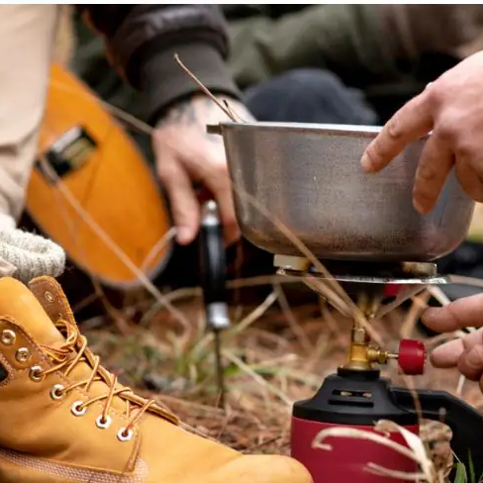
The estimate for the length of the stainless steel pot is 0.7 feet.
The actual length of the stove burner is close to 0.4 feet.
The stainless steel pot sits 4.3 feet from the camera.
